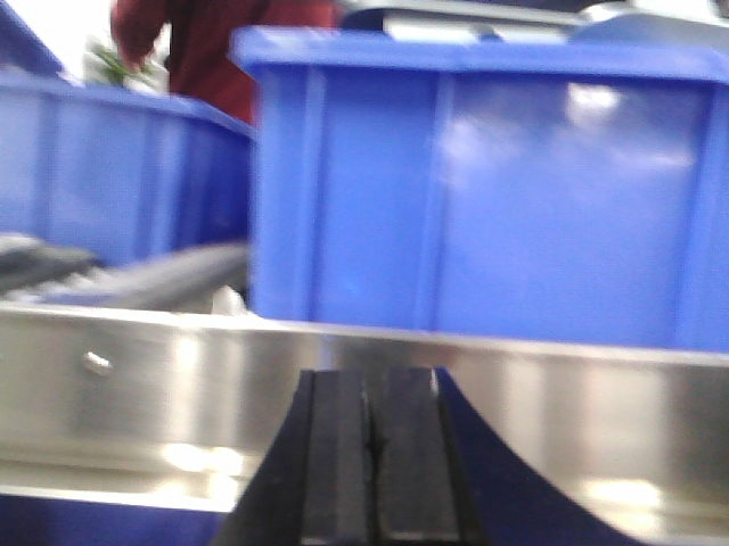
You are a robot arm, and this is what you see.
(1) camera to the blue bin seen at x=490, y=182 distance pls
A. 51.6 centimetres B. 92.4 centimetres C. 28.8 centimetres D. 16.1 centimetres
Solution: C
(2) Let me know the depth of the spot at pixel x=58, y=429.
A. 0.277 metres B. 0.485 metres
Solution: A
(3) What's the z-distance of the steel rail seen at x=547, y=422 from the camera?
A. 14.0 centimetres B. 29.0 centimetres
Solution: B
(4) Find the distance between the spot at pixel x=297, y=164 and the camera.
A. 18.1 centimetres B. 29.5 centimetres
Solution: B
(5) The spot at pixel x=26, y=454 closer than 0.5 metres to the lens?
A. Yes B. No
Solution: A
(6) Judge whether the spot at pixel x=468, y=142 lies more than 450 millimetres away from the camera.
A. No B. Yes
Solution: A
